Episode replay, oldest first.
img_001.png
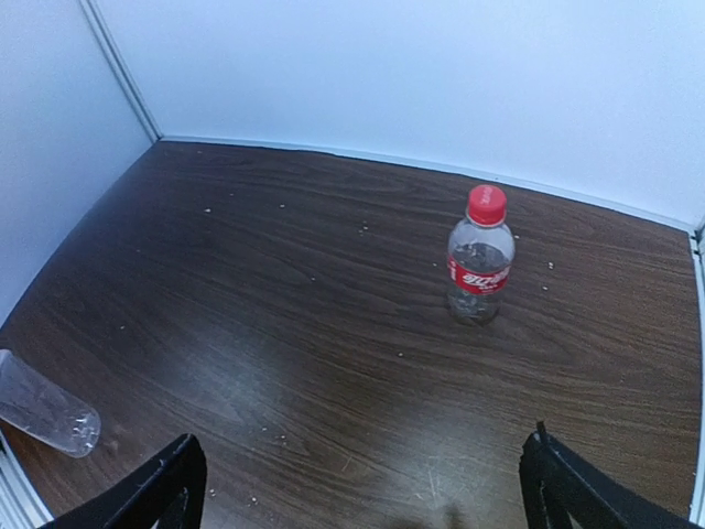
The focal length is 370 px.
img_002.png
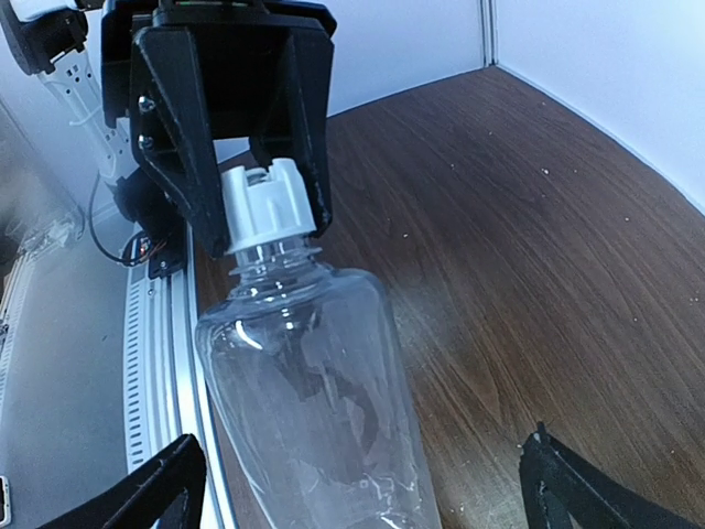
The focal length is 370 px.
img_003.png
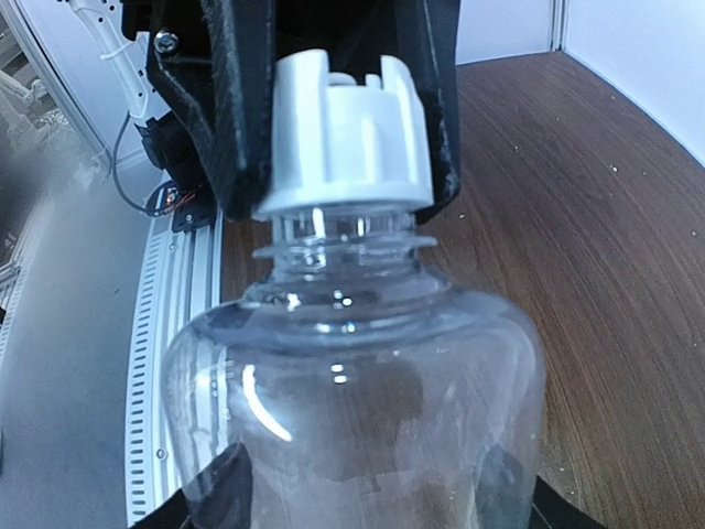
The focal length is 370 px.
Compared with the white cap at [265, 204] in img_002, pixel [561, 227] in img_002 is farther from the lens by 32 centimeters.
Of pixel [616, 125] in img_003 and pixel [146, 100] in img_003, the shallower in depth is pixel [146, 100] in img_003.
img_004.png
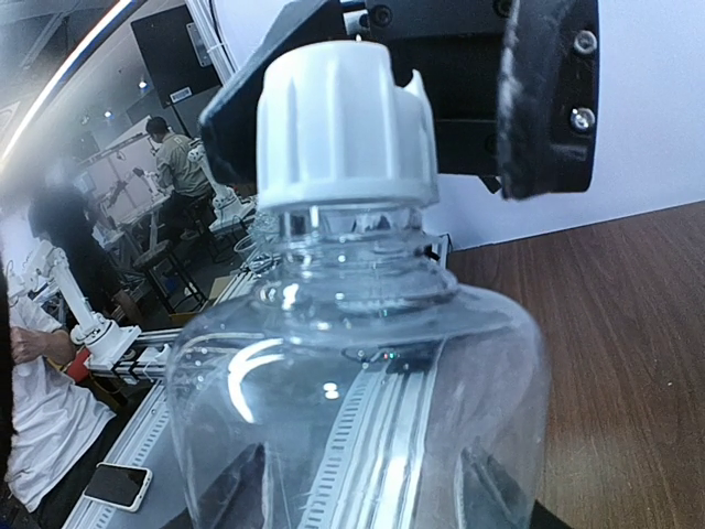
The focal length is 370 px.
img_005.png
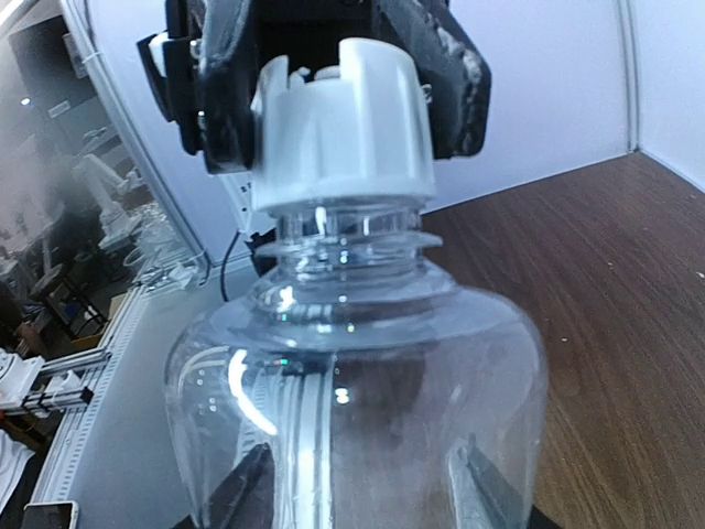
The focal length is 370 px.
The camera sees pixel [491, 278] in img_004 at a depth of 59 centimeters.
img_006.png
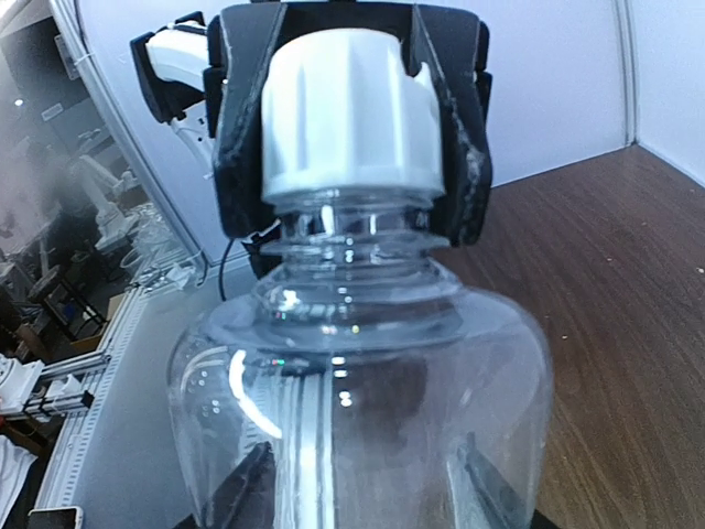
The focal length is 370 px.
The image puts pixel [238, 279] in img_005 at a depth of 71 centimeters.
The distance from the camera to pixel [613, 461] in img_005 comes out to 26 centimeters.
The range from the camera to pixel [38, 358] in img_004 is 66 centimeters.
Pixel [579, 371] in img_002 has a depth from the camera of 31 centimeters.
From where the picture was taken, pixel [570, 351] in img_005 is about 37 centimeters away.
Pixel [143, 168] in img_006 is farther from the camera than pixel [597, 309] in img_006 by 24 centimeters.
